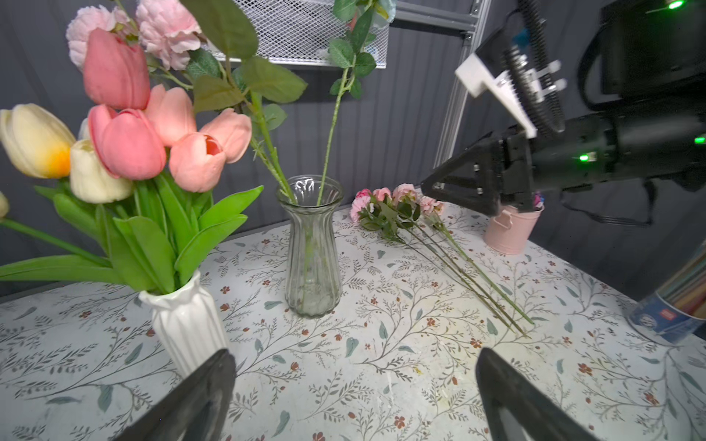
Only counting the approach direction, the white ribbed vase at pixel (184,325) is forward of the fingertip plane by 116 millimeters.
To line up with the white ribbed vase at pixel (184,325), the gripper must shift left.
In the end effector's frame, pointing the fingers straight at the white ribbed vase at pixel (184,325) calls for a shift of 171 millimeters to the left and 114 millimeters down.
